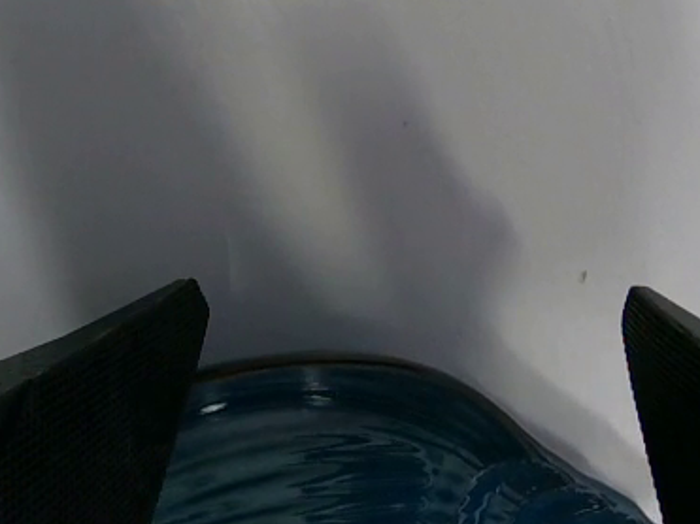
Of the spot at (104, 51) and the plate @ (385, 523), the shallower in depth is the spot at (104, 51).
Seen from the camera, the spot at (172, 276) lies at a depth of 17.2 cm.
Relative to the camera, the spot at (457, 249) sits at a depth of 18.7 cm.
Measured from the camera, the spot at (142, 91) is 15.3 cm away.
